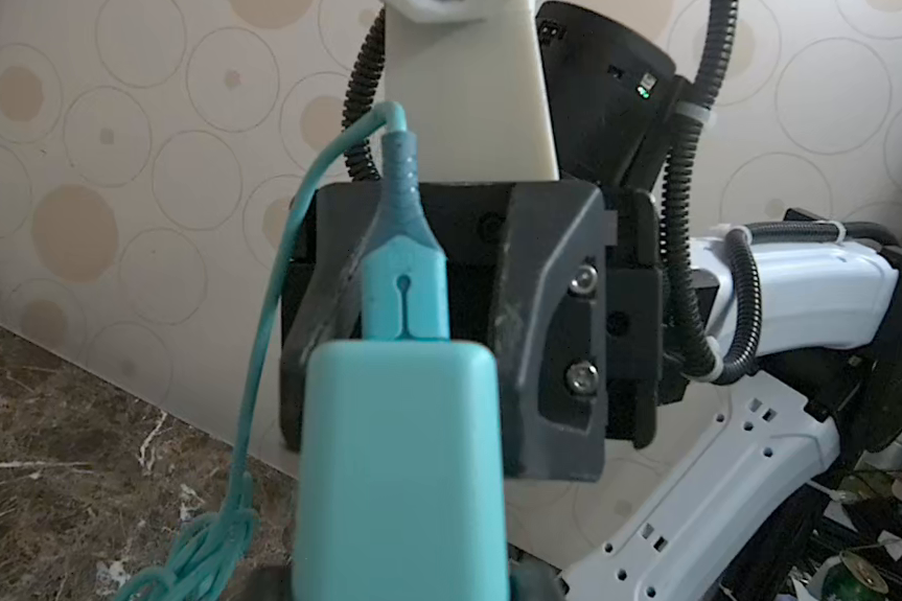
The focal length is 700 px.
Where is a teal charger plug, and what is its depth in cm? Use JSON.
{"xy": [399, 544], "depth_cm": 8.6}
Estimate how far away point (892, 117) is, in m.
0.679
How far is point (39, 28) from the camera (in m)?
0.775
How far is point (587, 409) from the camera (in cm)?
16.1
